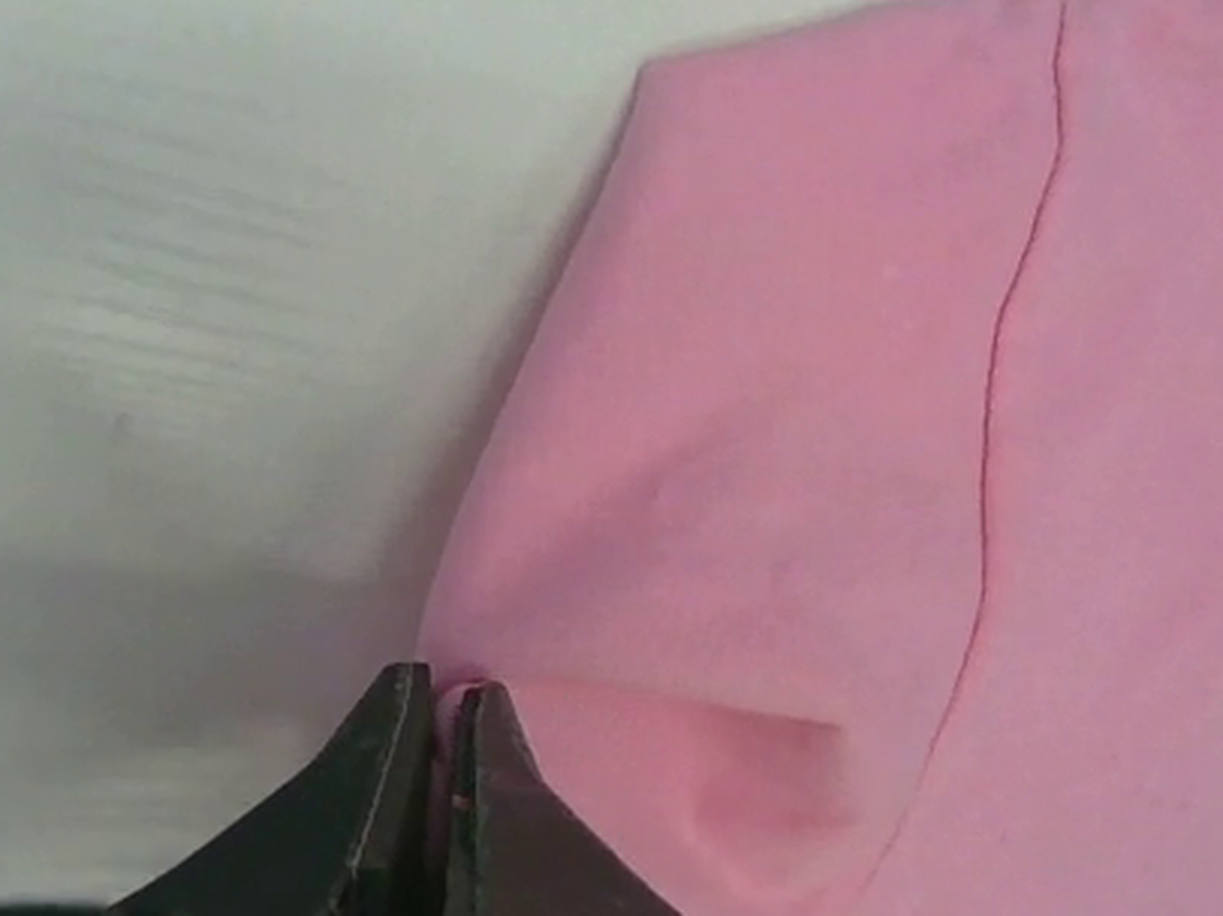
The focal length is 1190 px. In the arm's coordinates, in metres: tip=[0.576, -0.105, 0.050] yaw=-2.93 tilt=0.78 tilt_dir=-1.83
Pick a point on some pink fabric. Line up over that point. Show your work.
Pink fabric: at (914, 492)
Where the gripper would land: (376, 648)
Error right in the image ≈ 0.100 m
Error up in the image ≈ 0.018 m
Image right, in the arm's axes = (cos(yaw), sin(yaw)) = (cos(-2.93), sin(-2.93)) = (-0.978, -0.210)
Image up, in the arm's axes = (-sin(yaw), cos(yaw)) = (0.210, -0.978)
Move = error right × image right + error up × image up = 0.100 × (-0.978, -0.210) + 0.018 × (0.210, -0.978) = (-0.094, -0.039) m
Target = tip + move = (0.576, -0.105) + (-0.094, -0.039) = (0.482, -0.144) m
Length of the move = √((-0.094)² + (-0.039)²) = 0.102 m
Lined up before the move (within 0.02 m)? 0.102 ≥ 0.02, so no
